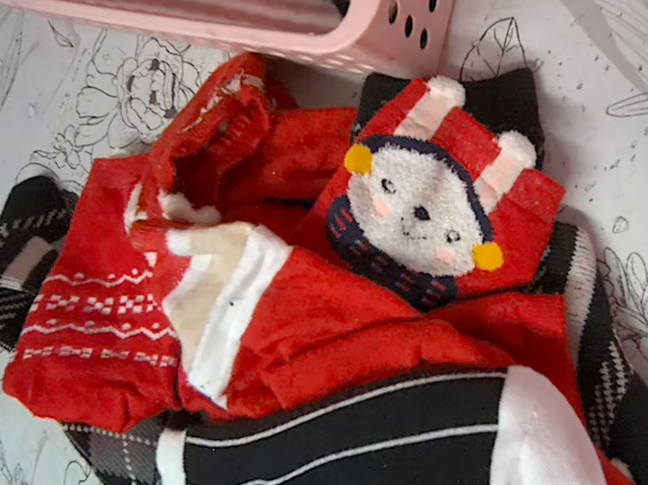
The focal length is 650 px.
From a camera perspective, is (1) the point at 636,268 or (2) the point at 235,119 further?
(2) the point at 235,119

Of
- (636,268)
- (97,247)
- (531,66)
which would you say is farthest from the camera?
(97,247)

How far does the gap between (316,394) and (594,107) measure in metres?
0.149

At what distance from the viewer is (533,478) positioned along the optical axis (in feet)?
0.620

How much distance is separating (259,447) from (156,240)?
78mm

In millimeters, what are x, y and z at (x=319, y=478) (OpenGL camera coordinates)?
(0, -77, -235)

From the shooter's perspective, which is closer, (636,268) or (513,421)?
(513,421)

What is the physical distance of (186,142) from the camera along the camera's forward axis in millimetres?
270

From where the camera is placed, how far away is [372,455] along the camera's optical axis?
0.223 meters

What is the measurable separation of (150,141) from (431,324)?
212mm

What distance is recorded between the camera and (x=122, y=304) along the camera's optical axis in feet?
1.058

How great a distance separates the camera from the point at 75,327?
32.0 cm

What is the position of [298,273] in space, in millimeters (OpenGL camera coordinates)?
(-7, -10, -235)

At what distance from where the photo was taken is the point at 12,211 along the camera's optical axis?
1.271 ft

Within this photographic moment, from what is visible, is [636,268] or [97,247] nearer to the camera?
[636,268]

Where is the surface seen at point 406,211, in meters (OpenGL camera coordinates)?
(0.032, 0.011, -0.237)

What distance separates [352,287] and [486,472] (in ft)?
0.245

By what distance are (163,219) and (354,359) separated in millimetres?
87

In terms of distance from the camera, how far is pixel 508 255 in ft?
0.765

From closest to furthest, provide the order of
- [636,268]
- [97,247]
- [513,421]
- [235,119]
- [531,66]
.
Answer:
[513,421] < [636,268] < [531,66] < [235,119] < [97,247]

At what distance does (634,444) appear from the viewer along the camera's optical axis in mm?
213

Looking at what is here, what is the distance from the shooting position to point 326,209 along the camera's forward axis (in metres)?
0.245

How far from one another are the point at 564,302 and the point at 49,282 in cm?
24.2
